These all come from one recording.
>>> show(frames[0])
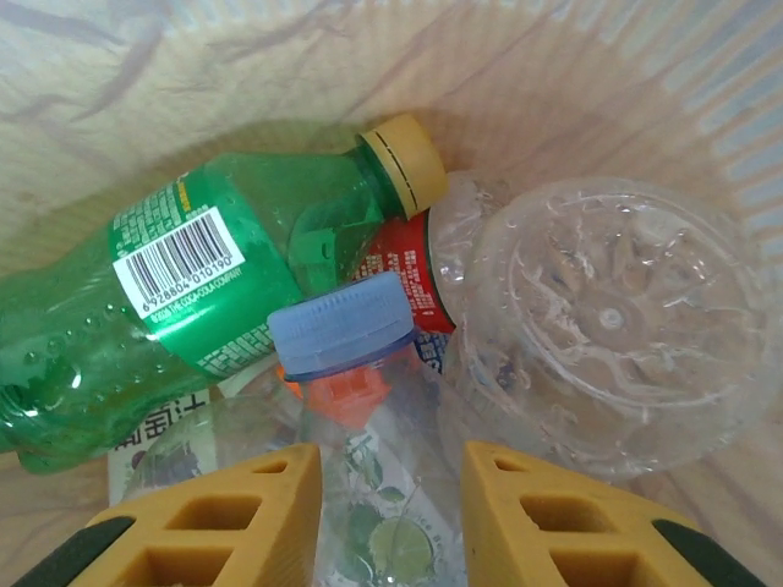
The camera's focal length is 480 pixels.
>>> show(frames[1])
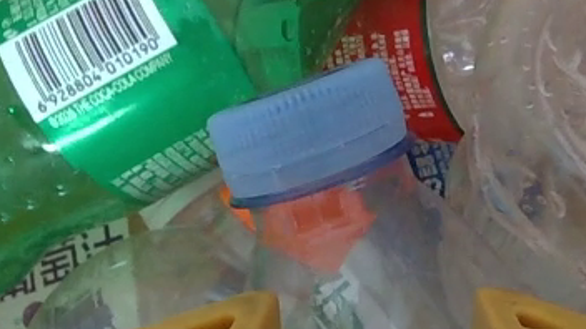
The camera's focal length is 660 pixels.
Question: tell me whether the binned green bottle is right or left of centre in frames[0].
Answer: left

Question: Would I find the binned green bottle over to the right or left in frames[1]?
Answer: left

